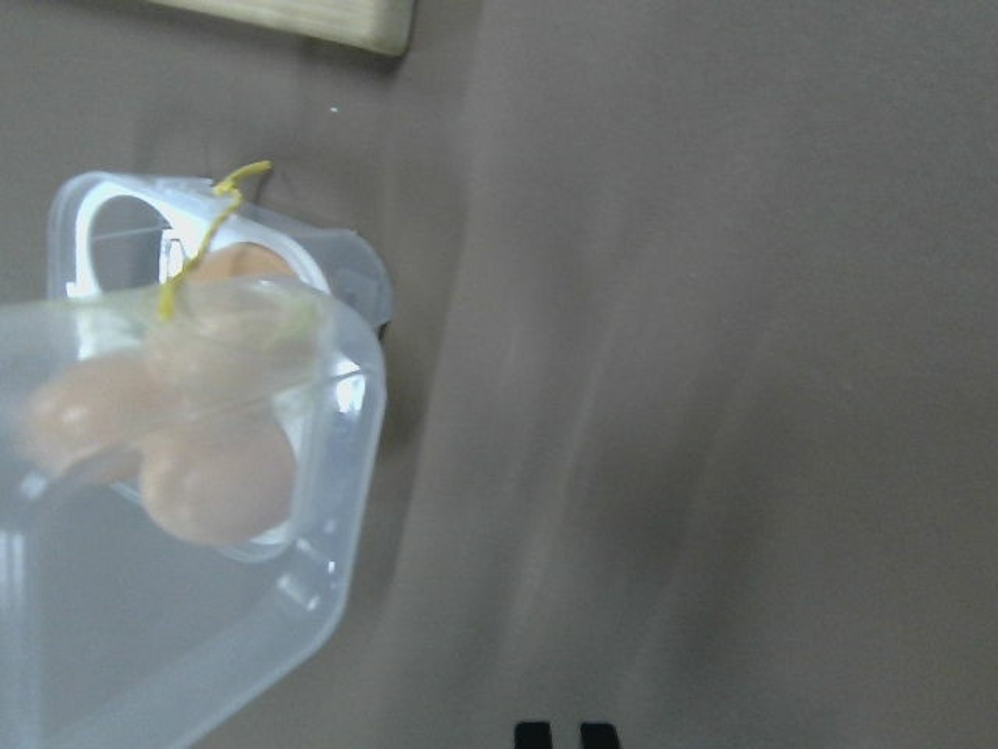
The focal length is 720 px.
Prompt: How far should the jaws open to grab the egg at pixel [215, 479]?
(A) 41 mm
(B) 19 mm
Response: A

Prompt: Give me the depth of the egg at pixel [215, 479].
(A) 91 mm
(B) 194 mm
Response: B

